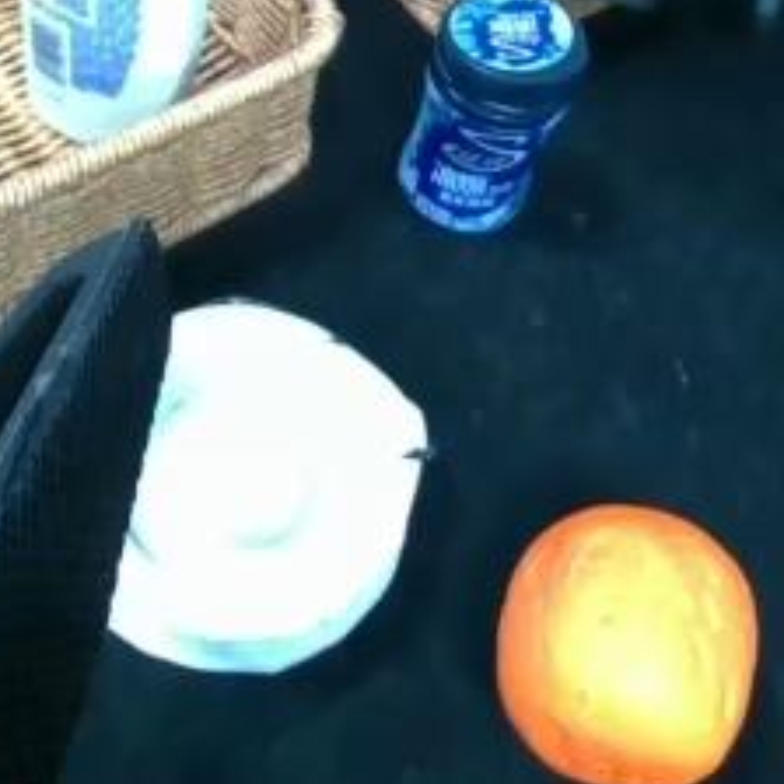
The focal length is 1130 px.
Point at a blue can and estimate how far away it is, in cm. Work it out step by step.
Position in the image: (509, 57)
Edge pixels: (426, 81), (548, 133)
Span in the image = √((548 - 426)² + (133 - 81)²) = 133 px
True span ≈ 4.4 cm
Depth = focal length × true span / span in the image = 1130 × 4.4 / 133 = 37.4 cm
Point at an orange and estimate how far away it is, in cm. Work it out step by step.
Position in the image: (628, 617)
Edge pixels: (503, 624), (754, 674)
Span in the image = √((754 - 503)² + (674 - 624)²) = 256 px
True span ≈ 6.7 cm
Depth = focal length × true span / span in the image = 1130 × 6.7 / 256 = 29.6 cm
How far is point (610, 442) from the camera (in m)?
0.389
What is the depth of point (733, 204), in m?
0.464
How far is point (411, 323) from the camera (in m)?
0.396
